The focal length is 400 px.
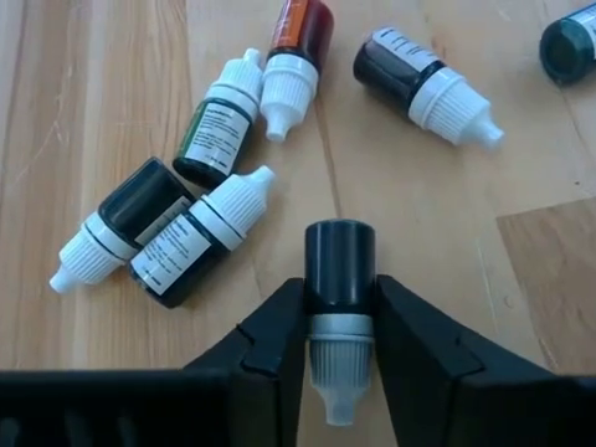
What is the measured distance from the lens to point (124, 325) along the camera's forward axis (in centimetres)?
12.3

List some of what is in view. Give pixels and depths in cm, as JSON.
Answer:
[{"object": "white cap", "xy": [339, 325], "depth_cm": 9.4}]

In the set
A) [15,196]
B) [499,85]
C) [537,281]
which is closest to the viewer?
[537,281]

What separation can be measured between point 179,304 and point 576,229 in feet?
0.368

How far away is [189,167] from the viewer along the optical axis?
117 mm

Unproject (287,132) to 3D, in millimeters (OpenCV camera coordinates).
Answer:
(-4, -31, 136)

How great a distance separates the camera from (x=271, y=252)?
4.81 inches

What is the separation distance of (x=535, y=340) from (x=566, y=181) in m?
0.046

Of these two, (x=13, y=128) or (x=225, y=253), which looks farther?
(x=13, y=128)

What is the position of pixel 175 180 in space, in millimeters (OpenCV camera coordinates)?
(-36, -13, 119)

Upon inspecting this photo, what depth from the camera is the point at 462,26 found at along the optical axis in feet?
0.450

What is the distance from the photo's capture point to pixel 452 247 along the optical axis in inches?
4.42

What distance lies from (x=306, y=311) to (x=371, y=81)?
0.071 m

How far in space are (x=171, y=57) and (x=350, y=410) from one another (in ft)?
0.463

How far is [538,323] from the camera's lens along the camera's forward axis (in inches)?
3.99

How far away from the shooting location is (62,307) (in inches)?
5.11

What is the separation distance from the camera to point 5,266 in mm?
140
